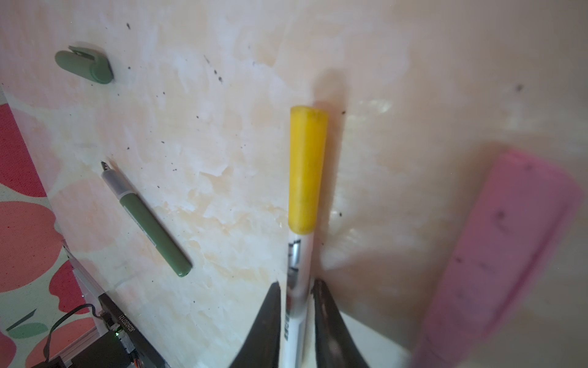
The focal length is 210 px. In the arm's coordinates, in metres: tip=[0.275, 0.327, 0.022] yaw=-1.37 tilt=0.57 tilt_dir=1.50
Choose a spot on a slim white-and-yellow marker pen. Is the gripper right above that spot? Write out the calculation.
Slim white-and-yellow marker pen: at (298, 254)
Spot straight below the gripper: (294, 292)
Error right in the picture ≈ 0.005 m
Error up in the picture ≈ 0.025 m
Picture right, in the arm's axes = (cos(yaw), sin(yaw)) = (cos(-1.37), sin(-1.37)) = (0.199, -0.980)
Picture up, in the arm's axes = (-sin(yaw), cos(yaw)) = (0.980, 0.199)
Move = error right * picture right + error up * picture up = 0.005 * (0.199, -0.980) + 0.025 * (0.980, 0.199) = (0.025, 0.000) m
Target = tip + move = (0.275, 0.327) + (0.025, 0.000) = (0.300, 0.327) m
Distance to move = sqrt(0.025^2 + 0.000^2) = 0.025 m
Lined up (within 0.02 m)? 0.025 >= 0.02, so no
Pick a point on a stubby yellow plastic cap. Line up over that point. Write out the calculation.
Stubby yellow plastic cap: at (307, 169)
Spot straight below the gripper: (294, 292)
Error right in the picture ≈ 0.009 m
Error up in the picture ≈ 0.058 m
Picture right, in the arm's axes = (cos(yaw), sin(yaw)) = (cos(-1.37), sin(-1.37)) = (0.199, -0.980)
Picture up, in the arm's axes = (-sin(yaw), cos(yaw)) = (0.980, 0.199)
Move = error right * picture right + error up * picture up = 0.009 * (0.199, -0.980) + 0.058 * (0.980, 0.199) = (0.059, 0.003) m
Target = tip + move = (0.275, 0.327) + (0.059, 0.003) = (0.334, 0.330) m
Distance to move = sqrt(0.059^2 + 0.003^2) = 0.059 m
Lined up before the move (within 0.02 m)? 0.059 >= 0.02, so no
